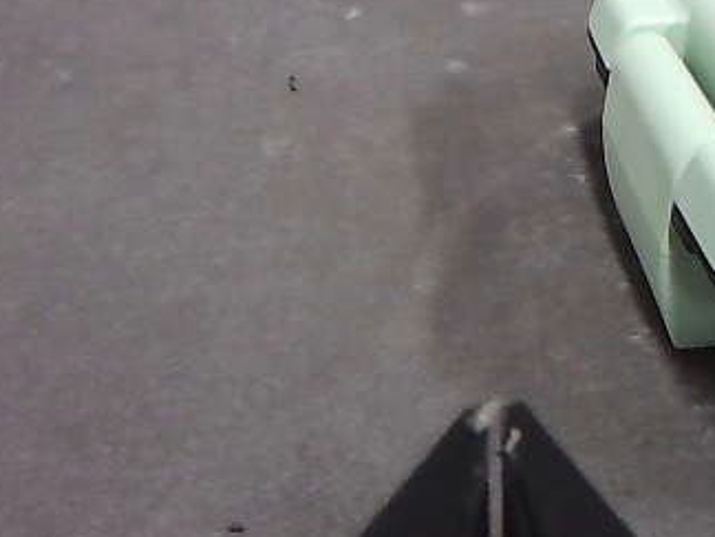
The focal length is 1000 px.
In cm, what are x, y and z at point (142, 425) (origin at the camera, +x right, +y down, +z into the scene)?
(-5.8, 4.3, 29.2)

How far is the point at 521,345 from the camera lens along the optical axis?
1.008ft

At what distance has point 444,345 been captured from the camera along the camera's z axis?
0.31m

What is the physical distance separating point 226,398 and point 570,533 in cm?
21.7

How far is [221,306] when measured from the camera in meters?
0.33

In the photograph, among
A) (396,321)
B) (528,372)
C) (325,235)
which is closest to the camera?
(528,372)

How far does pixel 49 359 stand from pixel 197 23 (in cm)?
24.8

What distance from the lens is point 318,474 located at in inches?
10.76

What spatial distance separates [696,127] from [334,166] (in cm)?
16.6

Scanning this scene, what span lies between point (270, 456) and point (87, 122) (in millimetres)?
211

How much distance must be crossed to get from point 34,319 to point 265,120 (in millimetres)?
138

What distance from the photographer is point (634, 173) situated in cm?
30.4

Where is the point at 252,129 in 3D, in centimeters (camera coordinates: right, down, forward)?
(-4.3, -5.8, 42.4)

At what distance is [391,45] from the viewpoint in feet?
1.59

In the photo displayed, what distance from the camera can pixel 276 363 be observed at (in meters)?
0.31

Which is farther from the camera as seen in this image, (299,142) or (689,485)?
(299,142)

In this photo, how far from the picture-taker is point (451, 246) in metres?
0.35

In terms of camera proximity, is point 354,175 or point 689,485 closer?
point 689,485

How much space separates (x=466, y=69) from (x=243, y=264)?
16.8cm

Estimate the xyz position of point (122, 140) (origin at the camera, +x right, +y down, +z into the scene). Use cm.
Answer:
(-9.4, -5.2, 42.1)

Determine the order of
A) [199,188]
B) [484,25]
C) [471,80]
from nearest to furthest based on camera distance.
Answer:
[199,188], [471,80], [484,25]

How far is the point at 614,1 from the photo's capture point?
33.4 cm

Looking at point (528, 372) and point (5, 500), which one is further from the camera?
point (528, 372)
